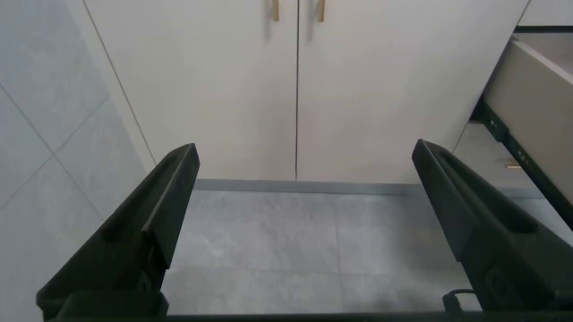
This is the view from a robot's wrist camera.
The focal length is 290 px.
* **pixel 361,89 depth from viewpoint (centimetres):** 63.9
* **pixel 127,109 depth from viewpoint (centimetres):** 69.0
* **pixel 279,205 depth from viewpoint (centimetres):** 94.2
